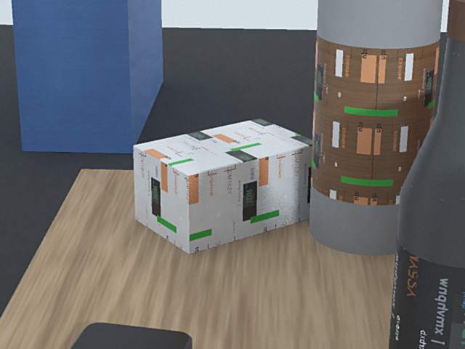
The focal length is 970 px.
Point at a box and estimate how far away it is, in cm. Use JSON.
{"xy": [222, 183], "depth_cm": 71.3}
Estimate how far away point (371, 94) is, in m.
0.67
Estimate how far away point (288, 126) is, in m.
3.45
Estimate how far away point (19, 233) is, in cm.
257.6
